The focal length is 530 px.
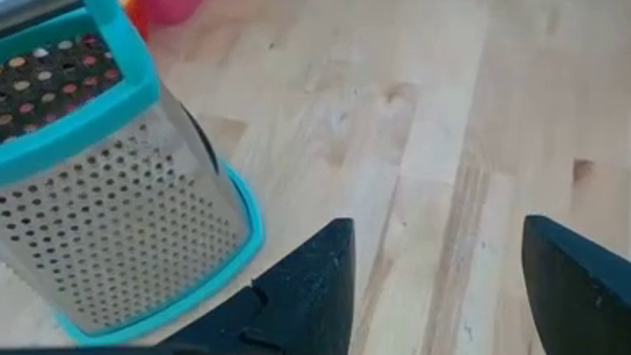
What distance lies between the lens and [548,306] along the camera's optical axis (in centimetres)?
8.9

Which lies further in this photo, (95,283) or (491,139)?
(491,139)

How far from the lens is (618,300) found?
0.066 m

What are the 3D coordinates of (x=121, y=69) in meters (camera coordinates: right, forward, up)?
(-0.087, 0.253, 0.050)

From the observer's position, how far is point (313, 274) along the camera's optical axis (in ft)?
0.263

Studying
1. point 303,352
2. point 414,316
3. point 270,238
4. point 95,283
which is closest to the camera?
point 303,352

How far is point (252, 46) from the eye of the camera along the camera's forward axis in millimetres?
520

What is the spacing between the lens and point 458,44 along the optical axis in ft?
1.635

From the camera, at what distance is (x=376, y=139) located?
1.483ft

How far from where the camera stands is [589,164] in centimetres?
41.9

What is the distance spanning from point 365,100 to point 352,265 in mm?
389

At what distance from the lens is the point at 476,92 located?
1.534 ft

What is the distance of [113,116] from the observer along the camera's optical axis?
255mm

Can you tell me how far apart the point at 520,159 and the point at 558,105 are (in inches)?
2.83

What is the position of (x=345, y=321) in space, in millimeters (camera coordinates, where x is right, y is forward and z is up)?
(6, 96, -25)

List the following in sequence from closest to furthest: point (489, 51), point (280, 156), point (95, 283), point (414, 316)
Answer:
point (95, 283) → point (414, 316) → point (280, 156) → point (489, 51)

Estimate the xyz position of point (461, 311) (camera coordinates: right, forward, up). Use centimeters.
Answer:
(10.5, 37.3, -9.5)

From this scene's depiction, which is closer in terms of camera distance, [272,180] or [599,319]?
[599,319]

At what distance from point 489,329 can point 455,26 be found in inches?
11.72

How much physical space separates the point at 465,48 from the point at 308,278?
464 millimetres

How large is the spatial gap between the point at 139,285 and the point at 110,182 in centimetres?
9.9

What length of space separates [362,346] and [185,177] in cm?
16.6
